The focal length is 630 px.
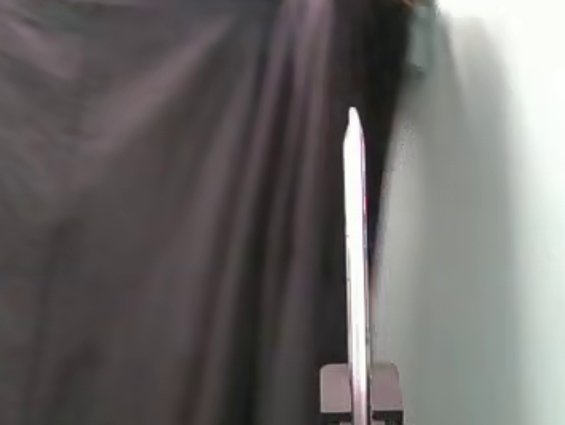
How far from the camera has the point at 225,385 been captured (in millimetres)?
1118

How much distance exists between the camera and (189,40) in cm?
138.4

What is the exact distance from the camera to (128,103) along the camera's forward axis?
136.3 centimetres

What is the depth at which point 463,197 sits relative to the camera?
47.57 inches

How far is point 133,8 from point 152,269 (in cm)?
59.0

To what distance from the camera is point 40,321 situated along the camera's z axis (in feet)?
4.221

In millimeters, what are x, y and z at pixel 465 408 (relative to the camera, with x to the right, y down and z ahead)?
(324, 344, 1125)

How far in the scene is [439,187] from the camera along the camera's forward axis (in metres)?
1.300

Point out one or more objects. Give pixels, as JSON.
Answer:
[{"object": "thermometer", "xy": [355, 274]}]

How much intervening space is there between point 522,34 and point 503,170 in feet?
0.814

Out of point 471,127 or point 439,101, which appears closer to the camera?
point 471,127

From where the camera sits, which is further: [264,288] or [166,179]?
[166,179]

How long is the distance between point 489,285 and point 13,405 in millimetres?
920

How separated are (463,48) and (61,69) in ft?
2.858

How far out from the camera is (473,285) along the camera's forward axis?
1.146 meters

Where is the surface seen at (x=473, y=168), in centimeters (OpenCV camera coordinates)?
(36.8, -8.5, 118.9)

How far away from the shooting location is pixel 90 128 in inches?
53.37
